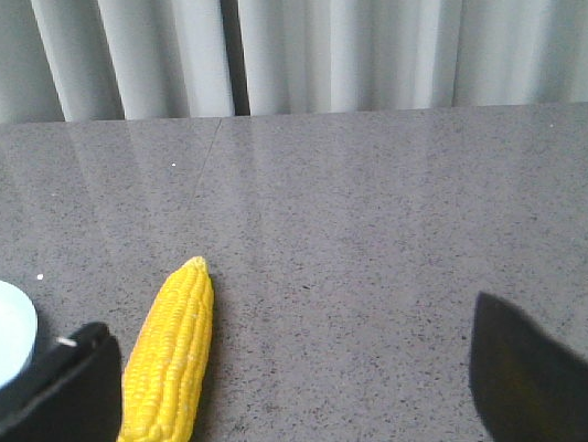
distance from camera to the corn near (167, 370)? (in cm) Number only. 31.8
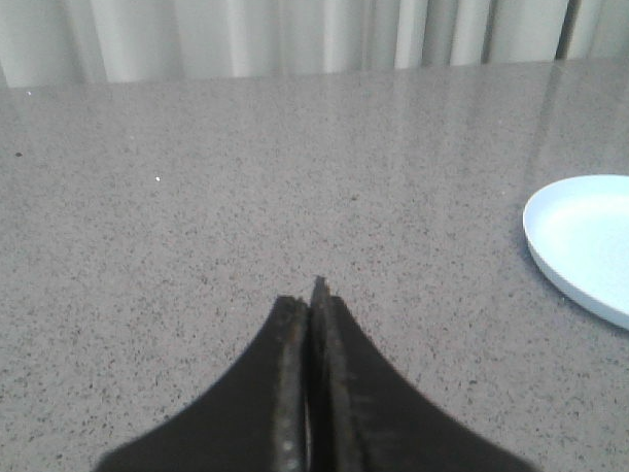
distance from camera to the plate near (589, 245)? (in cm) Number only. 38.7
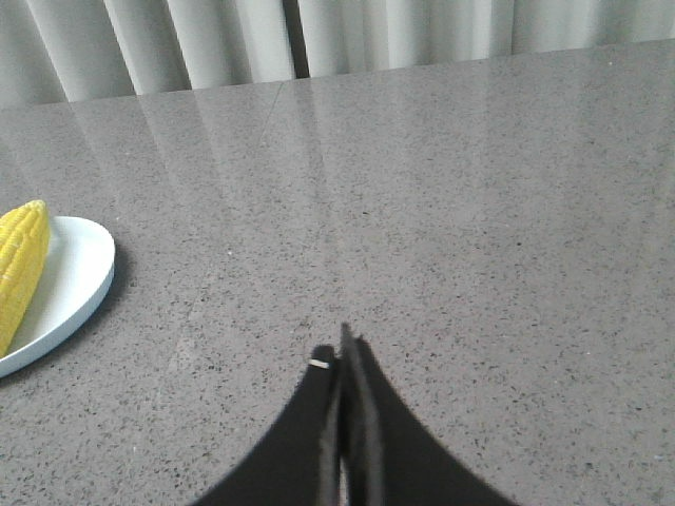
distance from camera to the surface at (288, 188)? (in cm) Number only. 49.1
